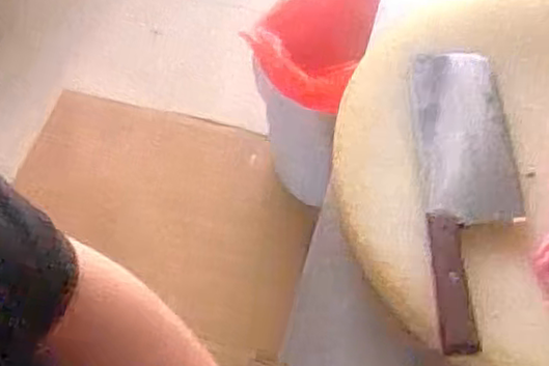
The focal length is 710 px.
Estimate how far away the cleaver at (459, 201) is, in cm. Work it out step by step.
Opposite edges: (434, 54), (476, 354)
Physical size ≈ 27.0 cm
Size in pixels = √((476 - 434)² + (354 - 54)²) = 303 px
Depth = focal length · physical size / size in pixels = 710 · 27.0 / 303 = 63.3 cm
